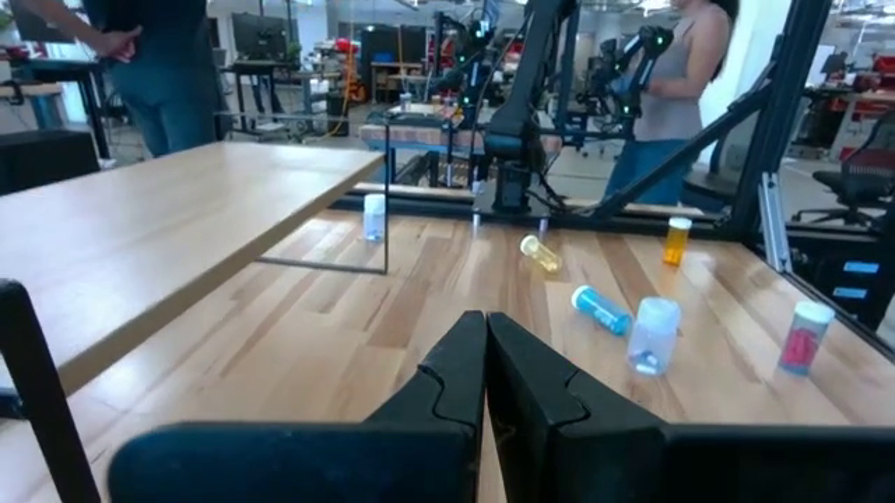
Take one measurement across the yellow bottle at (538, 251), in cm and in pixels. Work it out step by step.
Physical span ≈ 6.2 cm
Edges: (523, 239), (557, 268)
Span in the image = √((557 − 523)² + (268 − 239)²) = 45 px
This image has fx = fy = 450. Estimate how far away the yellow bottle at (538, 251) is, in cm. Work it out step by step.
Distance = focal length × physical span ÷ span in the image = 450 × 6.2 ÷ 45 = 62.0 cm
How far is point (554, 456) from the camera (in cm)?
6.0
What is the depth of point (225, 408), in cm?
33.3
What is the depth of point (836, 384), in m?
0.386
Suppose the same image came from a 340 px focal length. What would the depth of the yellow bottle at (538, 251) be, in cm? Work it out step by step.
Distance = focal length × physical span ÷ span in the image = 340 × 6.2 ÷ 45 = 46.8 cm
